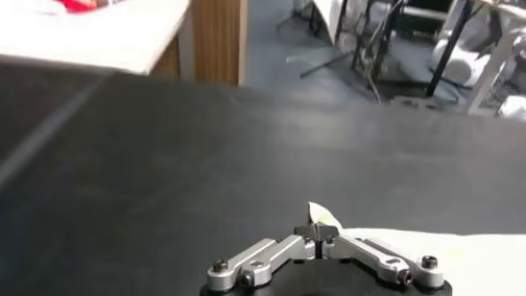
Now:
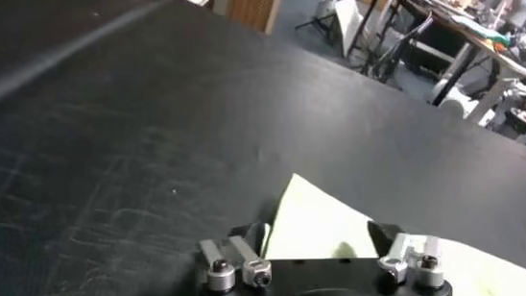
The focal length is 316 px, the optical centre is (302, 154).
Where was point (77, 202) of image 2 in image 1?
out of view
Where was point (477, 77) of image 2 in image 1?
[477, 28]
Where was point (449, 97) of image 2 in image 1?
[453, 58]
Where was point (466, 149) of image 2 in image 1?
[511, 167]
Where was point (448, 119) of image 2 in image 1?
[476, 126]
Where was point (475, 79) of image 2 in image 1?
[475, 31]
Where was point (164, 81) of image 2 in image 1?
[95, 226]
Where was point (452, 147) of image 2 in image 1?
[494, 171]
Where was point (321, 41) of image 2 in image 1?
[305, 34]
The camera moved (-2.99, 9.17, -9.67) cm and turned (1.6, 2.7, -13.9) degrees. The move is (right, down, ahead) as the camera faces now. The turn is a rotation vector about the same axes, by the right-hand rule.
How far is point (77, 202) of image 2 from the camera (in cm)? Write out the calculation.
Same point in image 1: out of view, so can't triangulate
Depth: about 18.6 cm
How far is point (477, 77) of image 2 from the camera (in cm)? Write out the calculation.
Same point in image 1: (477, 28)
Lens distortion: small
With the camera's turn undone = (477, 28) rotated by (-1.6, -2.7, 13.9) degrees = (480, 83)
Shift in y = 83 - 77 = 6 px, too small to triangulate
Depth: about 306.7 cm
